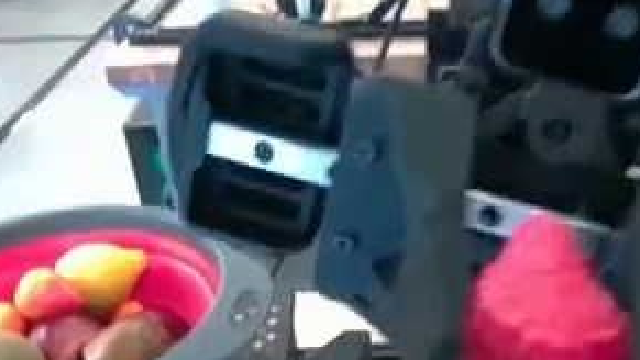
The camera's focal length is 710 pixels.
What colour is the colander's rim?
Grey
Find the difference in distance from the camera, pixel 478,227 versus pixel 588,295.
0.059 m
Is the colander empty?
No, it holds fruit.
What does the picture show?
Dark robot gripper parts are seen close up beside a colander of fruit and a bumpy, bright reddish-pink object.
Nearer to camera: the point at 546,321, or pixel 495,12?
The point at 546,321
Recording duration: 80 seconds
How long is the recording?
80 seconds
